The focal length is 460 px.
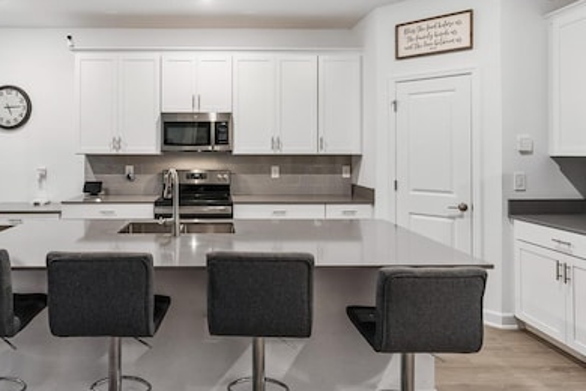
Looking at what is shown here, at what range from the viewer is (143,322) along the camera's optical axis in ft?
5.87

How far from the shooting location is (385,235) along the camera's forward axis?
2.65m

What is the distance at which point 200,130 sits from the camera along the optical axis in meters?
4.45

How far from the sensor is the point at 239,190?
195 inches

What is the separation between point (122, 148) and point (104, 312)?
2.96 meters

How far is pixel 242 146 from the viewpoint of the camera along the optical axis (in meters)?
4.59

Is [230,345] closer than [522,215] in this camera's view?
Yes

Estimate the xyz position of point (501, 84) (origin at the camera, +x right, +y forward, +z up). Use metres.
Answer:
(1.55, 3.70, 0.85)

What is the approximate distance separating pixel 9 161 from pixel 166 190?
3.05 m

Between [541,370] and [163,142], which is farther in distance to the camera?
[163,142]

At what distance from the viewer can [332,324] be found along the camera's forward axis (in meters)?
2.47

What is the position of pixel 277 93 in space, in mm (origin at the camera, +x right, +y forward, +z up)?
(-173, 4592, 1026)

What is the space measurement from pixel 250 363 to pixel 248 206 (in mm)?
2128

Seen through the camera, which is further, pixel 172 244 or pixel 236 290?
pixel 172 244

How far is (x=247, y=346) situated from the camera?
2417 mm

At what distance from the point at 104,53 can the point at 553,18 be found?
383 centimetres

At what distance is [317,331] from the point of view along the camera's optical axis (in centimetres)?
247

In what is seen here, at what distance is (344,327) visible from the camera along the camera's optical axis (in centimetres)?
248

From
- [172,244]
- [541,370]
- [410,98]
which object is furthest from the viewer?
[410,98]

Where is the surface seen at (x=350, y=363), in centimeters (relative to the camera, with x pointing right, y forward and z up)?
(27, 254, -85)

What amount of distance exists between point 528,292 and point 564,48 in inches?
69.4

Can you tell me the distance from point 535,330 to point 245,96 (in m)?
3.01

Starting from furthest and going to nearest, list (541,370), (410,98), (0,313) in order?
(410,98) → (541,370) → (0,313)
